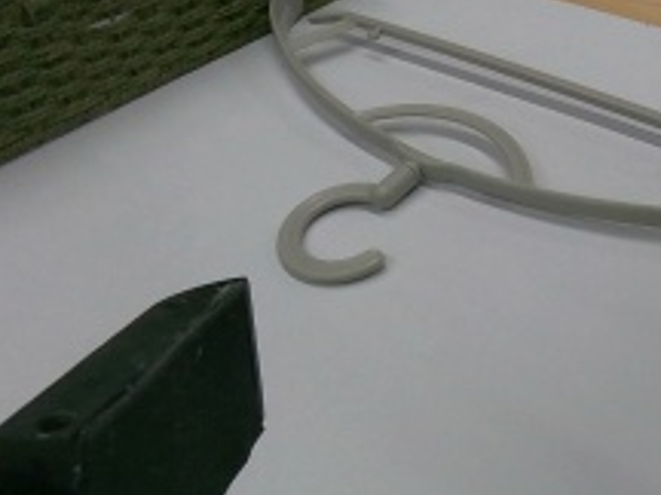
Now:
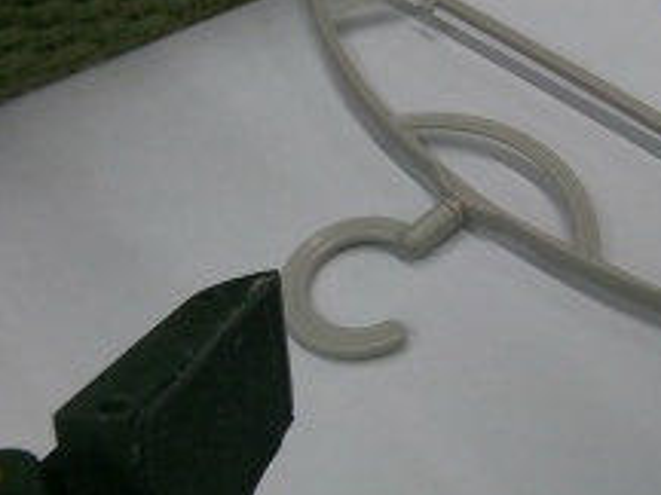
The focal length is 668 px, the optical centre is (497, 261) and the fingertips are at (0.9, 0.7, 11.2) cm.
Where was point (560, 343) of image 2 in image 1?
[509, 250]
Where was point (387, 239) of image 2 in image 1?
[361, 198]
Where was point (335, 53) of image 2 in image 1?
[303, 78]
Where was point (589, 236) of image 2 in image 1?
[523, 173]
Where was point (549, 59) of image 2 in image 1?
[481, 58]
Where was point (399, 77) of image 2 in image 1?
[356, 88]
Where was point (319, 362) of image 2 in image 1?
[314, 288]
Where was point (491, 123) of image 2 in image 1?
[435, 107]
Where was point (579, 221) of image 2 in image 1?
[515, 164]
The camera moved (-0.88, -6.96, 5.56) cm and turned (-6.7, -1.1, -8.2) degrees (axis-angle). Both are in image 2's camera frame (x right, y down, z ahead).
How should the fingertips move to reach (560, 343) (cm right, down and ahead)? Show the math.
In image 1: (509, 250)
Lens distortion: small
Corrected for the turn = (509, 250) rotated by (6.7, 1.1, 8.2) degrees = (529, 174)
Shift in y = 174 - 343 = -169 px
Pixels from centre = 174 - 261 = -87 px
Depth = (focal length * move down - pixels from centre * move ahead) / shift = (668 * (-6.96) - (-87) * 5.56) / (-169) = (-4649.28 - (-483.72)) / (-169) = -4165.56 / (-169) = 24.6 cm
Right of the camera = (x - centre x) * depth / focal length = (560 - 497) * 24.6 / 668 = 2.3 cm
Down from the camera = (y - centre y) * depth / focal length = (343 - 261) * 24.6 / 668 = 3.0 cm
Offset = (right, down, depth) - fingertips = (2.3, 3.0, 24.6) - (0.9, 0.7, 11.2) = (1.4, 2.3, 13.4) cm
Between the fingers? no
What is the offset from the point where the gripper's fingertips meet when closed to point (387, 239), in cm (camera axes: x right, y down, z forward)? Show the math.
In image 1: (361, 198)
Lens distortion: small
Corrected for the turn = (361, 198) rotated by (6.7, 1.1, 8.2) degrees = (388, 100)
Shift in y = 100 - 239 = -139 px
Pixels from centre = 100 - 261 = -161 px
Depth = (focal length * move down - pixels from centre * move ahead) / shift = (668 * (-6.96) - (-161) * 5.56) / (-139) = (-4649.28 - (-895.16)) / (-139) = -3754.12 / (-139) = 27.0 cm
Right of the camera = (x - centre x) * depth / focal length = (387 - 497) * 27.0 / 668 = -4.4 cm
Down from the camera = (y - centre y) * depth / focal length = (239 - 261) * 27.0 / 668 = -0.9 cm
Offset = (right, down, depth) - fingertips = (-4.4, -0.9, 27.0) - (0.9, 0.7, 11.2) = (-5.3, -1.6, 15.8) cm
Between the fingers? no
